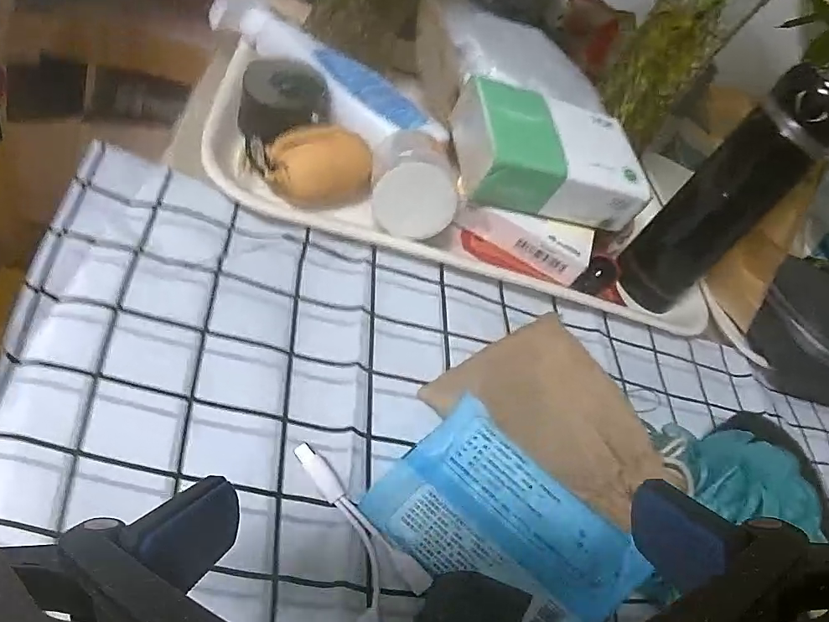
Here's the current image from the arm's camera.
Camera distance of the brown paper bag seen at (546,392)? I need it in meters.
0.338

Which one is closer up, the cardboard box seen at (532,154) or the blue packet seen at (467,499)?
blue packet

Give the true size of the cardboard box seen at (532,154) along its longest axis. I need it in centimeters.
15.2

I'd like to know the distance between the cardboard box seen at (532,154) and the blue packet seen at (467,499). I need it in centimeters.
23.1

